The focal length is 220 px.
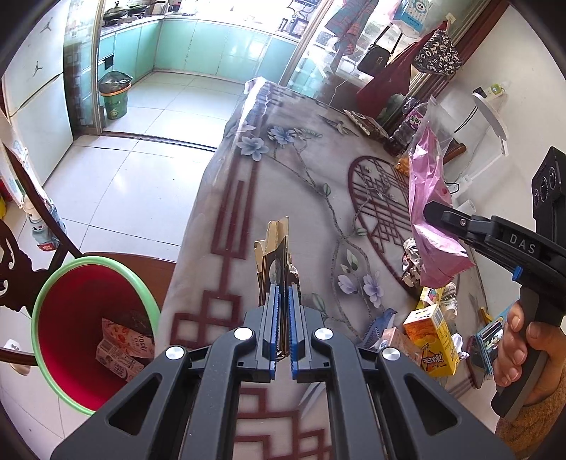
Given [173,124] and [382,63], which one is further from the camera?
[173,124]

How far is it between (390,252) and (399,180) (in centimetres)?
29.5

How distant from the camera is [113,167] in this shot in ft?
3.248

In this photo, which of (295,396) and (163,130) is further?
(163,130)

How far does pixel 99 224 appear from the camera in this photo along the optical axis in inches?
32.33

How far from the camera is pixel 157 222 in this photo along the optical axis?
97.0 centimetres

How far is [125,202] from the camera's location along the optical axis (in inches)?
36.86

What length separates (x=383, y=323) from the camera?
283 millimetres

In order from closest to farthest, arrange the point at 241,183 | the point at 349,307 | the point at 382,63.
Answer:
the point at 349,307 → the point at 241,183 → the point at 382,63

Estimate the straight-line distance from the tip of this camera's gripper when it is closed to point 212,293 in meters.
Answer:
0.117

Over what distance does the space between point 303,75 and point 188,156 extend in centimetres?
86.1

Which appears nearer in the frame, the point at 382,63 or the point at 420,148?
the point at 420,148

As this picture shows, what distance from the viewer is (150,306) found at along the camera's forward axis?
9.25 inches

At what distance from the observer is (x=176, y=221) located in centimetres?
101.5

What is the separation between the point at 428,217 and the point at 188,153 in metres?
1.444

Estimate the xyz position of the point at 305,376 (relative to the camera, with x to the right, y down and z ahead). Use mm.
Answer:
(8, 50, 67)

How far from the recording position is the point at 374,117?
1050mm

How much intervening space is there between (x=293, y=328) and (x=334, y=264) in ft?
0.736

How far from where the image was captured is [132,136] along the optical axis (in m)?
1.149

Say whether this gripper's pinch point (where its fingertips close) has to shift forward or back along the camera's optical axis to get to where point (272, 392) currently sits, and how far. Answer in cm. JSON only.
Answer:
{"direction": "forward", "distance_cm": 5.5}

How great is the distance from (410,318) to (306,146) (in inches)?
15.00

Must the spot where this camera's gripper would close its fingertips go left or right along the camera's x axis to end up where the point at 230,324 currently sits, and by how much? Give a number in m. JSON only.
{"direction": "left", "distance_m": 0.055}

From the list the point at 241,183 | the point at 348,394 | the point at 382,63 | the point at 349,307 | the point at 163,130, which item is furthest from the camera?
the point at 163,130

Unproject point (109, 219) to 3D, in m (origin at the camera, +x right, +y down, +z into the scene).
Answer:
(-0.902, -0.100, 0.861)

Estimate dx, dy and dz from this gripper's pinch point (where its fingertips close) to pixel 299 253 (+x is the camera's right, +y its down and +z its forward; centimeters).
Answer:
(2.1, -1.5, 15.4)

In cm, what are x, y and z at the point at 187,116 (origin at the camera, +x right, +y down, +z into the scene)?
(-77.6, -98.5, 144.0)

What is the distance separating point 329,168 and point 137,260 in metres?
0.511
